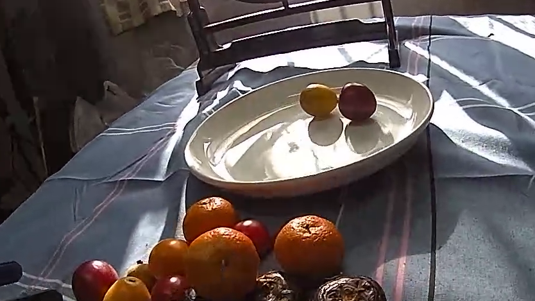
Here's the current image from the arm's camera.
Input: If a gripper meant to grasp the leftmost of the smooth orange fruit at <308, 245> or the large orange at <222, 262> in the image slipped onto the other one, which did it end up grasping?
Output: the smooth orange fruit
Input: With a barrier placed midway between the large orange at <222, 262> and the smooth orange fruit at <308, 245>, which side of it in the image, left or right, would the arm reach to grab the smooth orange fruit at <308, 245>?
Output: right
